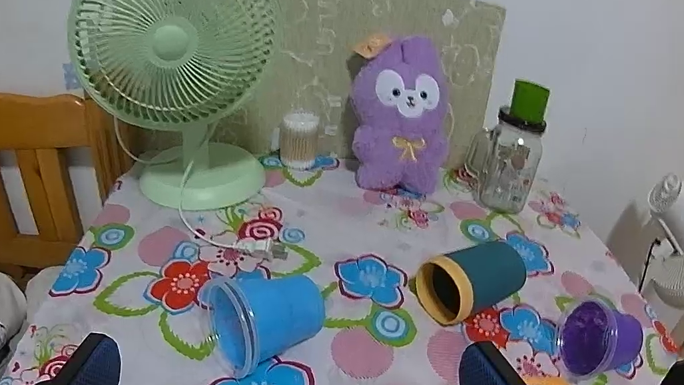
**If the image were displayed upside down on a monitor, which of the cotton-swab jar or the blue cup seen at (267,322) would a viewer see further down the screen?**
the cotton-swab jar

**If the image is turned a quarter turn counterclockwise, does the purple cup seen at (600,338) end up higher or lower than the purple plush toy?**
higher

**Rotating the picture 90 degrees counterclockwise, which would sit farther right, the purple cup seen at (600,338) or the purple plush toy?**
the purple cup

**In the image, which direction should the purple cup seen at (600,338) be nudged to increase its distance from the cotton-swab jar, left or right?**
right

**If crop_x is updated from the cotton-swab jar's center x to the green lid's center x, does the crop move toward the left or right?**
right

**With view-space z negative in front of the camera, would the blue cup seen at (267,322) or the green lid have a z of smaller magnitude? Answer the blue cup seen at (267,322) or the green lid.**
the blue cup

